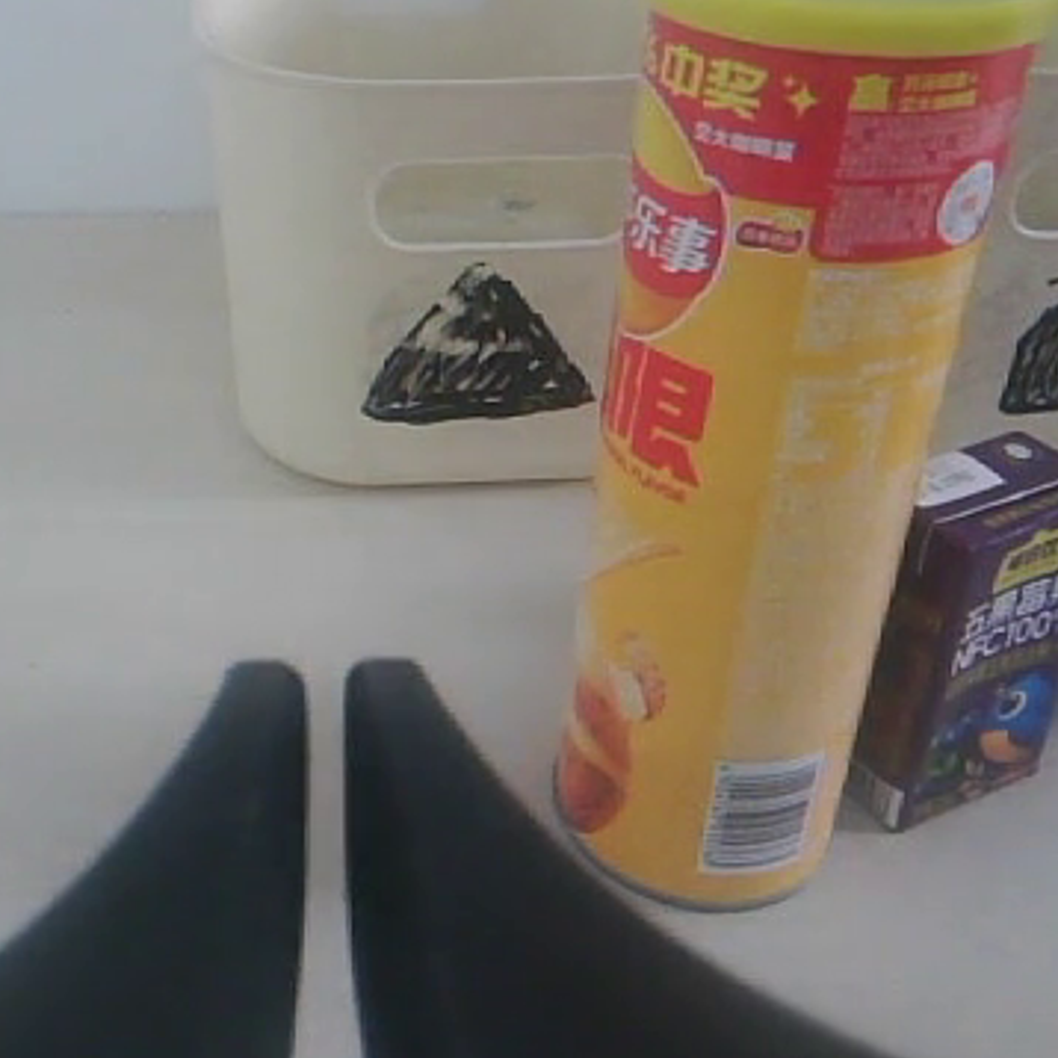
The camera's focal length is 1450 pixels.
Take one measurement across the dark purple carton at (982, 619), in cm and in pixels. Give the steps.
Real span: about 9.6 cm
Edges: (921, 819), (1038, 441)
Apparent span = sqrt((1038 - 921)^2 + (819 - 441)^2) = 396 px
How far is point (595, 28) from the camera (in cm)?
61.0
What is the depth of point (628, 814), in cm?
33.1
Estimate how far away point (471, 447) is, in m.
0.474
